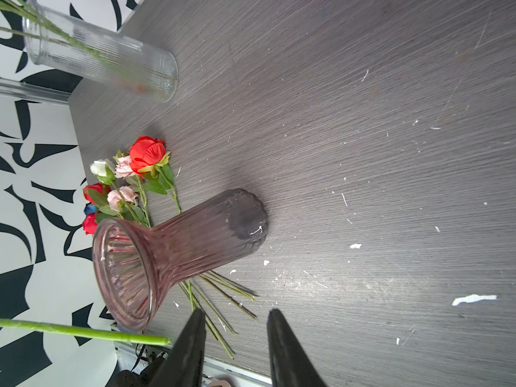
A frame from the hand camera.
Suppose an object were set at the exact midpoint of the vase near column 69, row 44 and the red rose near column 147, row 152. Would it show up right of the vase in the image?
yes
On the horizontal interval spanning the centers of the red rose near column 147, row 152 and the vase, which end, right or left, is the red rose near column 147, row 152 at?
right
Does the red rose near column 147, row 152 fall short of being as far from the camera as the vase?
no
